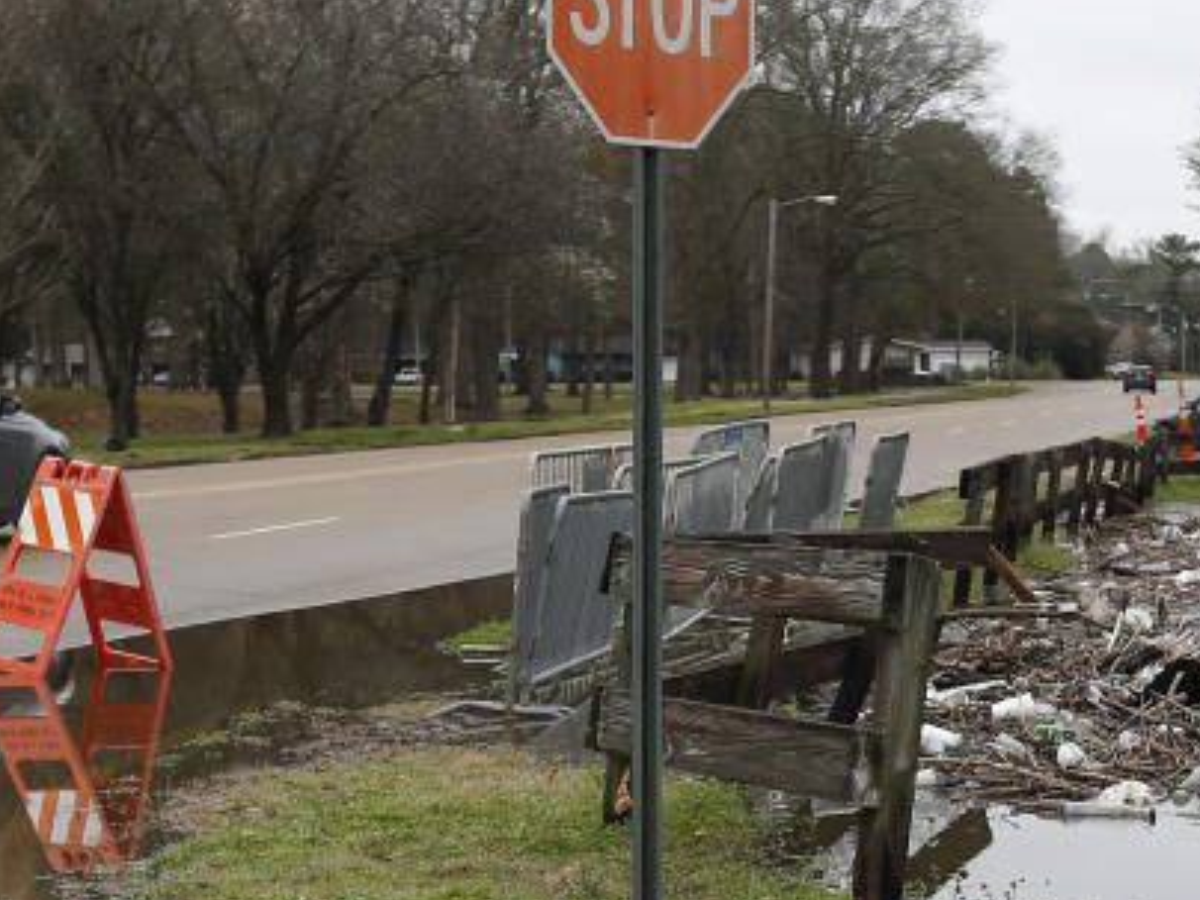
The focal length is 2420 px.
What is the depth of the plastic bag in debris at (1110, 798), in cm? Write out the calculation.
Edge pixels: (1065, 804), (1157, 806)
Actual size ≈ 34.1 cm
Size in the image = √((1157 − 1065)² + (806 − 804)²) = 92 px
Distance = focal length × actual size ÷ size in the image = 2420 × 34.1 ÷ 92 = 897.0 cm
